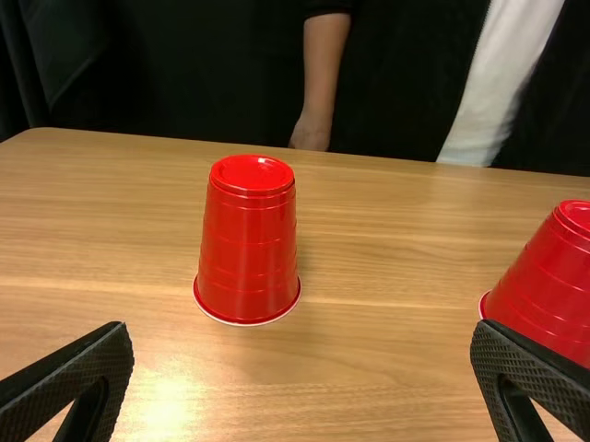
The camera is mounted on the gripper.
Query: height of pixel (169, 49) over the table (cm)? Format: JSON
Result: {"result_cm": 12.7}
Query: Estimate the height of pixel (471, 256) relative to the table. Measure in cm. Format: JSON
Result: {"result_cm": 0.0}
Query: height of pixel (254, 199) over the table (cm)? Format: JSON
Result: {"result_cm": 10.5}
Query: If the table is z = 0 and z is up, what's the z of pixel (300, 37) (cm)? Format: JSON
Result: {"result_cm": 16.6}
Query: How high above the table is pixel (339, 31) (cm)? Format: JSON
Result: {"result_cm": 18.2}
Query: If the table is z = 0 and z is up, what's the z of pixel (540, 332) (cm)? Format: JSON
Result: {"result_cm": 2.7}
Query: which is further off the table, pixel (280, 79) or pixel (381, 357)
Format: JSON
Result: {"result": "pixel (280, 79)"}
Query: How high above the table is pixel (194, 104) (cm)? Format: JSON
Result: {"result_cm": 4.0}
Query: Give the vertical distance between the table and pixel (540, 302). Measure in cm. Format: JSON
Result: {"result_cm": 4.9}
